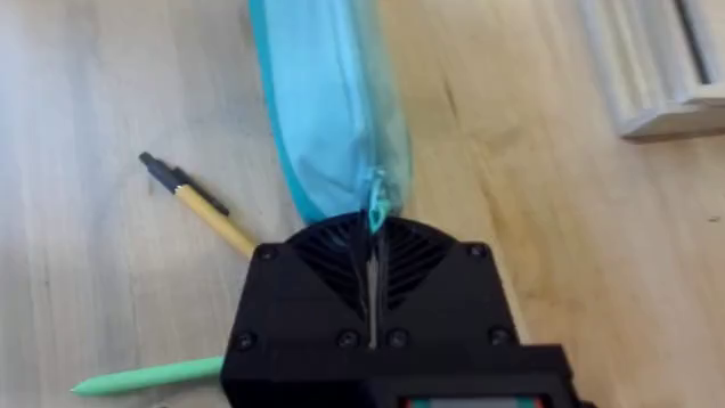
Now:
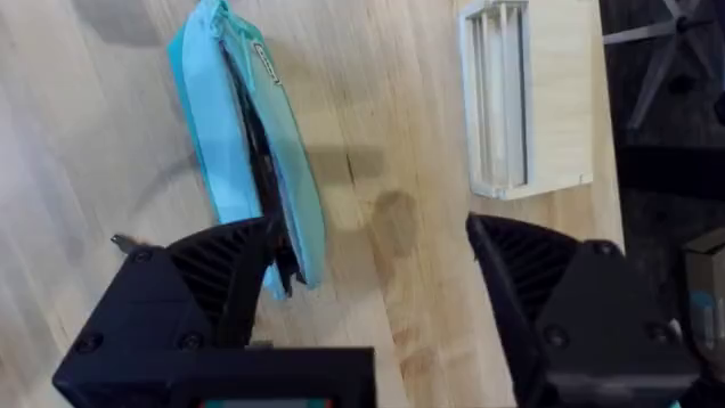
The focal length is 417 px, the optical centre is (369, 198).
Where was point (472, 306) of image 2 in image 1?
[659, 310]
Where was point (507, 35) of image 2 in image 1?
out of view
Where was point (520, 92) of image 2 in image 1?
out of view
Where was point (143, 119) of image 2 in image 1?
[203, 27]
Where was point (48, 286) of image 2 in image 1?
[45, 213]
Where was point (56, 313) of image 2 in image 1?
[43, 254]
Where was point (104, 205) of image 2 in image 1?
[140, 117]
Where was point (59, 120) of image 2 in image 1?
[113, 23]
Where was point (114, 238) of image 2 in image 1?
[143, 157]
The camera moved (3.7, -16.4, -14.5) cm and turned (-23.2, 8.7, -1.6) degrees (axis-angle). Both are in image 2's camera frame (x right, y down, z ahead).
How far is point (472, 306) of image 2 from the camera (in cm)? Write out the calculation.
Match in image 1: (659, 310)
Lens distortion: small
Corrected for the turn = (659, 310) rotated by (23.2, -8.7, 1.6) degrees = (567, 142)
Shift in y = 142 − 306 = -164 px
Pixels from centre = 142 − 198 = -56 px
Depth = (focal length × move down − pixels from centre × move ahead) ÷ shift = (417 × (-16.4) − (-56) × (-14.5)) ÷ (-164) = (-6838.8 − 812) ÷ (-164) = -7650.8 ÷ (-164) = 46.7 cm
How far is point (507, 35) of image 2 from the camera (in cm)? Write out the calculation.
Match in image 1: out of view, so can't triangulate
Depth ≈ 39.8 cm
